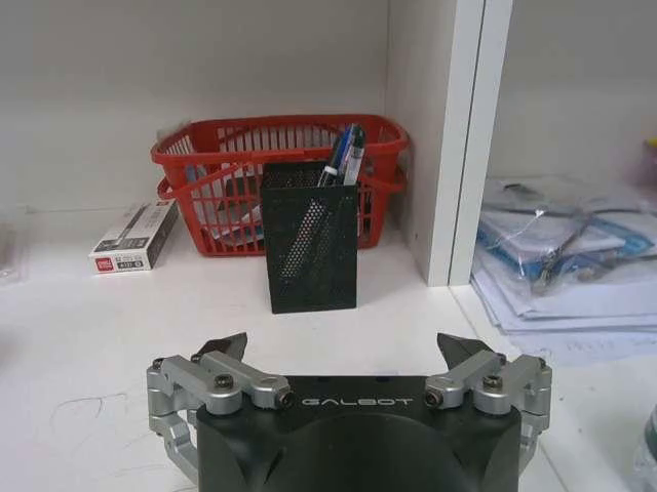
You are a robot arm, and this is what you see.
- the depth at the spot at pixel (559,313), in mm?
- Roughly 297mm.
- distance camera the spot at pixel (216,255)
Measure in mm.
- The spot at pixel (216,255) sits about 418mm away.
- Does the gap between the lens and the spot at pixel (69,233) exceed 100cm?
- No.
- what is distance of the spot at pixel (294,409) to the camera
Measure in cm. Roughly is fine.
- Looks like 12cm.
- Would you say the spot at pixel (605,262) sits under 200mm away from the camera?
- No.
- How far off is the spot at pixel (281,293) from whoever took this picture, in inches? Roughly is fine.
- It's roughly 13in from the lens.
